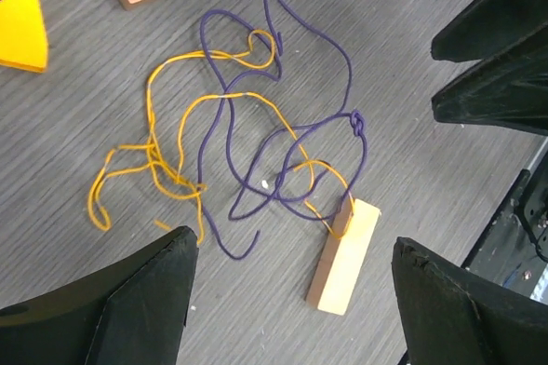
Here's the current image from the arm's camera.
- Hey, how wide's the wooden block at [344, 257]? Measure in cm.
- 2.9 centimeters.
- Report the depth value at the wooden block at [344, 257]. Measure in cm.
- 26.1 centimeters.
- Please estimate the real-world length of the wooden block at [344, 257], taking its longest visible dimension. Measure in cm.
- 7.6 centimeters.
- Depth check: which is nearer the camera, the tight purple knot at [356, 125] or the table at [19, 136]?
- The table.
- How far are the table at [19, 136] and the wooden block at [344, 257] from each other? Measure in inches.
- 7.4 inches.
